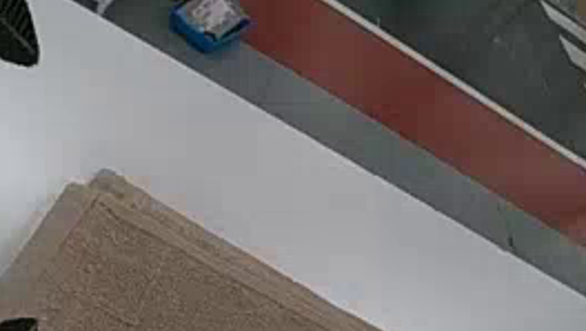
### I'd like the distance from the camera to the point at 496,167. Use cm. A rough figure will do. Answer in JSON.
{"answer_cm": 262}

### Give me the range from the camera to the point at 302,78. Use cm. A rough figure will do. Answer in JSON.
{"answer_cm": 216}

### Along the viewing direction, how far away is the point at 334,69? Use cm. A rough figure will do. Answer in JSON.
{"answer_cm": 236}

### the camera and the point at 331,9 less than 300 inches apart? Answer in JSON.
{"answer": true}

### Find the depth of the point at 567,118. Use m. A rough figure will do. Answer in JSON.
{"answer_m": 3.73}

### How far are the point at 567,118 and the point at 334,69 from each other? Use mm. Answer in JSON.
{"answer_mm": 2231}

